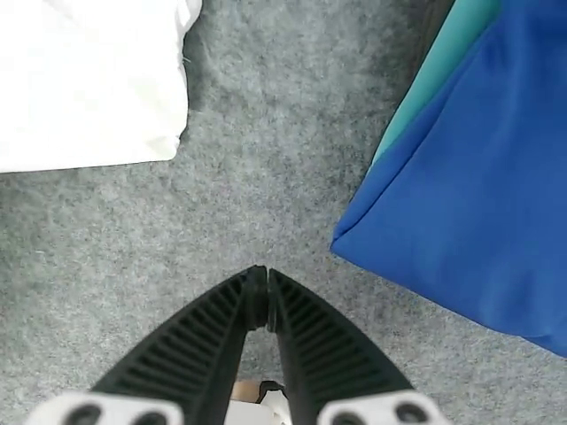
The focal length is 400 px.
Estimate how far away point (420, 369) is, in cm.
27.1
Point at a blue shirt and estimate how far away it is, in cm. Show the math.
Position in the image: (478, 196)
Opposite edges: (448, 17), (448, 309)
Apparent span = 309 − 17 = 292 px
Real span ≈ 12.6 cm
Distance from the camera = focal length × real span / apparent span = 400 × 12.6 / 292 = 17.3 cm
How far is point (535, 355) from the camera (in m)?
0.27
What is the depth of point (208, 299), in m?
0.11
